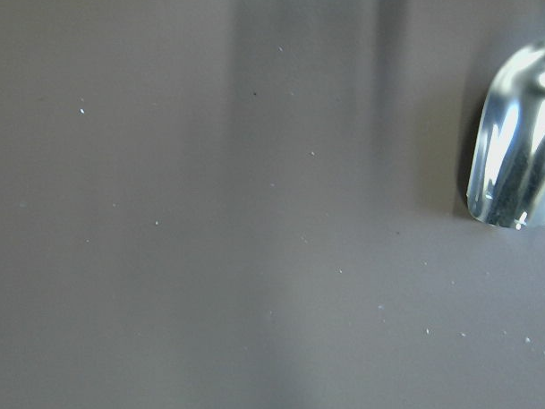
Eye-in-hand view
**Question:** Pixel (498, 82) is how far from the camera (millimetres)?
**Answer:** 314

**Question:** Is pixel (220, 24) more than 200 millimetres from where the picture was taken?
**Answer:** yes

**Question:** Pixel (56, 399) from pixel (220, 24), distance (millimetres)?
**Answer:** 345

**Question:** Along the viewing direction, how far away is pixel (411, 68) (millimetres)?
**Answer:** 343

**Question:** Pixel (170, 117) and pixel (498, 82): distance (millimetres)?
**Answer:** 261

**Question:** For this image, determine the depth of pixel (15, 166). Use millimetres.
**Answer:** 353

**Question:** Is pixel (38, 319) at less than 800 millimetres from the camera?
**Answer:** yes

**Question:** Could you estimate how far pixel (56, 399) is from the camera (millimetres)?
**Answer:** 348

